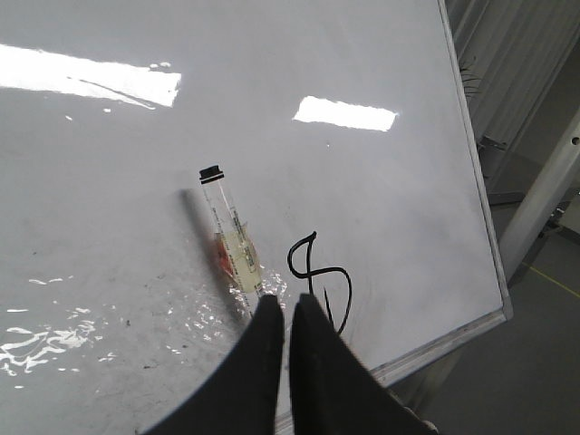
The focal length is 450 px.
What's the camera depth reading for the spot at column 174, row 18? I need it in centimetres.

About 31.2 cm

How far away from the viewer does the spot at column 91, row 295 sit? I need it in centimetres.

About 24.1 cm

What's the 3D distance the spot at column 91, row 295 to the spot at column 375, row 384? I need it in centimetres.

About 20.7 cm

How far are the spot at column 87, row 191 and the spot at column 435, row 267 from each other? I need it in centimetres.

About 39.2 cm

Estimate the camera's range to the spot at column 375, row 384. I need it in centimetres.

About 7.5 cm

